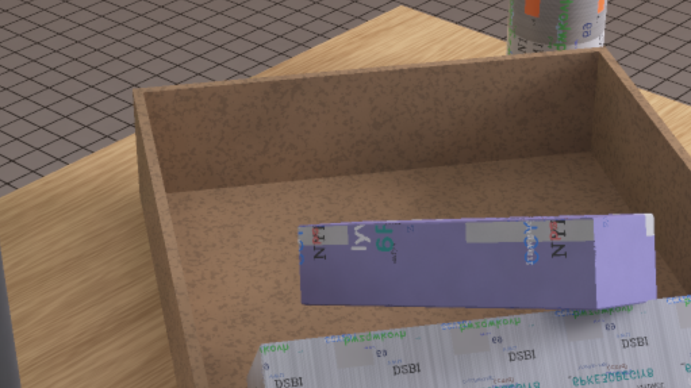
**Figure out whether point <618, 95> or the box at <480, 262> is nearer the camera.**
box at <480, 262>

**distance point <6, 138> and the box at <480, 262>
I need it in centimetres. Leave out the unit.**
222.5

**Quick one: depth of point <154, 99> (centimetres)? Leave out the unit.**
103.2

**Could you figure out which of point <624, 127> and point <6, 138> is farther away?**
point <6, 138>

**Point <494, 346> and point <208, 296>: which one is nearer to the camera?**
point <494, 346>

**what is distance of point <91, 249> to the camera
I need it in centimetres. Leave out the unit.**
101.5

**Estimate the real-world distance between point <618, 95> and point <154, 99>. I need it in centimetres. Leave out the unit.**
28.4

